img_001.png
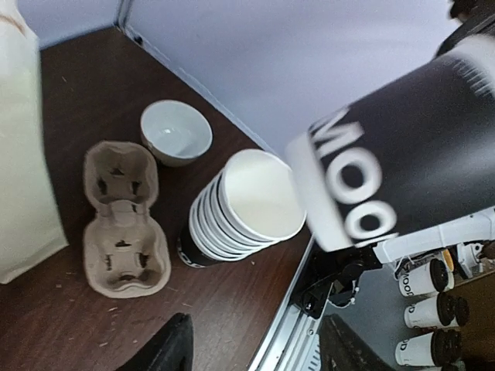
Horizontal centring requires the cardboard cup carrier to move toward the right.
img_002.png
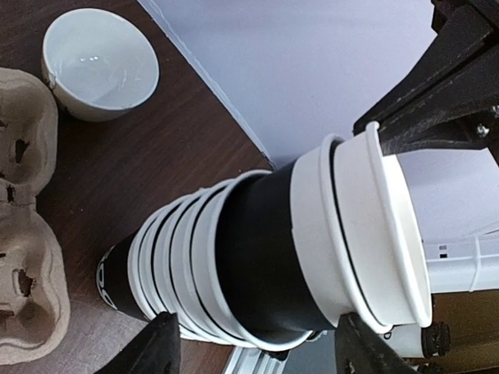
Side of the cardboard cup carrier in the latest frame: left.
